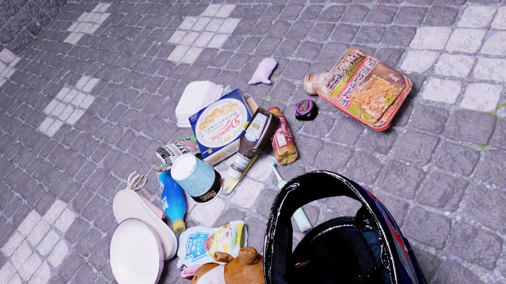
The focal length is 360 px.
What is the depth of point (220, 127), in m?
1.04
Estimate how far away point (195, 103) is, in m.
1.17
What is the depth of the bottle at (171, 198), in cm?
100.1
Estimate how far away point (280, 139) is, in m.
0.94
